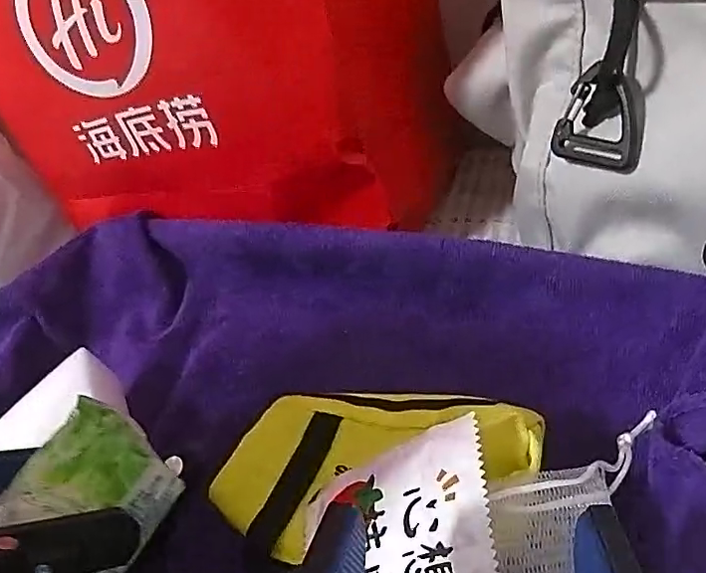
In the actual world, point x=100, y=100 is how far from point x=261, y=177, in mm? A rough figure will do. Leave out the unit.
93
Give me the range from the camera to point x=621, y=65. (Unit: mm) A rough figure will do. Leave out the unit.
184
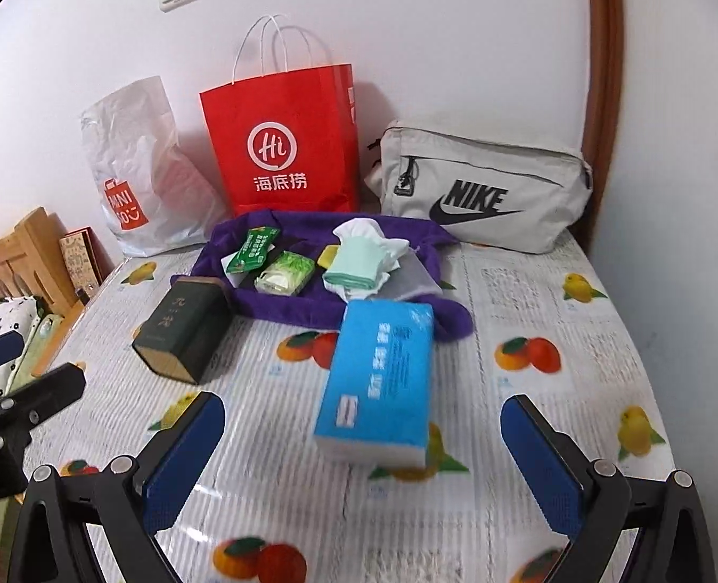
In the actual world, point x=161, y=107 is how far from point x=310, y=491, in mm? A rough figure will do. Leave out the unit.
576
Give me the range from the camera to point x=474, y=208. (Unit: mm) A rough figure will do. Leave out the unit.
458
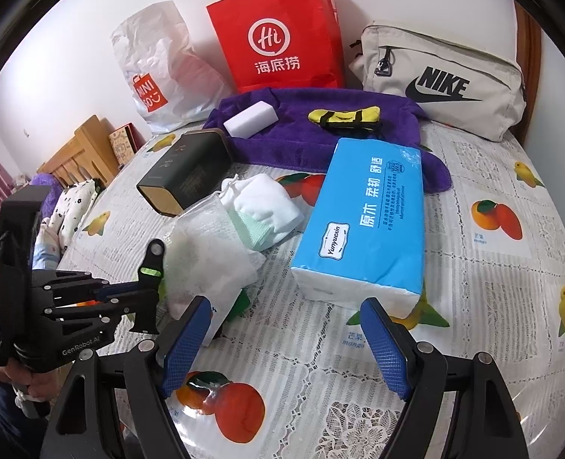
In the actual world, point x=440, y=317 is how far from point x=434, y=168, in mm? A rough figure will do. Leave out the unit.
167
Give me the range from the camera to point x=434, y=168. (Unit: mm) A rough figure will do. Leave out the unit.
218
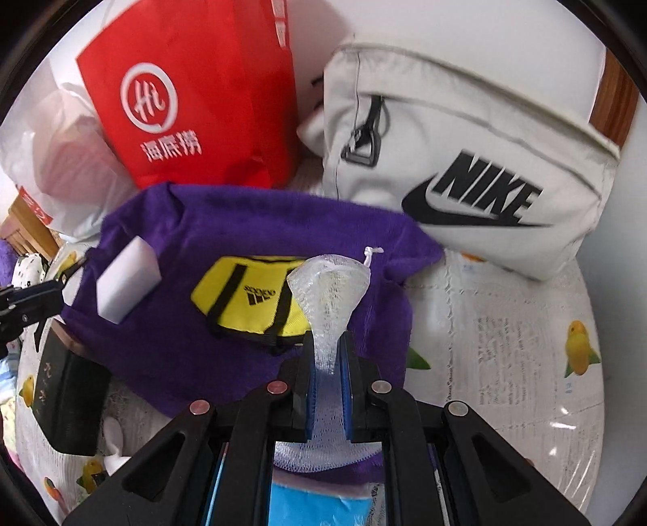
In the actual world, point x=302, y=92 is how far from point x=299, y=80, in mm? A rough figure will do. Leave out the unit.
18
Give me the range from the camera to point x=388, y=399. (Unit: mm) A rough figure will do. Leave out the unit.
71
